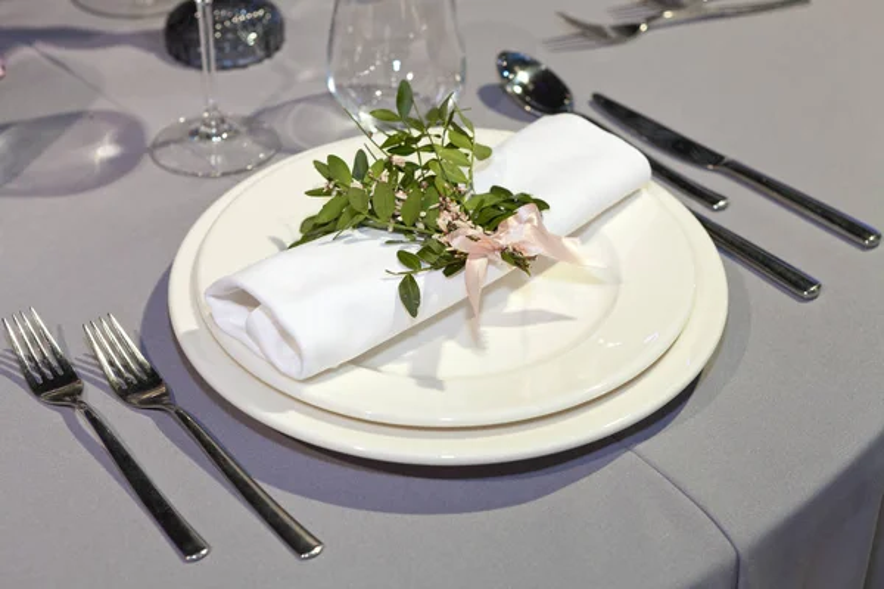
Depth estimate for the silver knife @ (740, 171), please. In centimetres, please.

approx. 107 centimetres

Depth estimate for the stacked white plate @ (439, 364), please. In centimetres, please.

approx. 86 centimetres

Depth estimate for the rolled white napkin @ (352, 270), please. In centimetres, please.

approx. 85 centimetres

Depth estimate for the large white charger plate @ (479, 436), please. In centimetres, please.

approx. 81 centimetres

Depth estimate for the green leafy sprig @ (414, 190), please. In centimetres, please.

approx. 88 centimetres

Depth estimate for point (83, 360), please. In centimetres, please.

approx. 90 centimetres

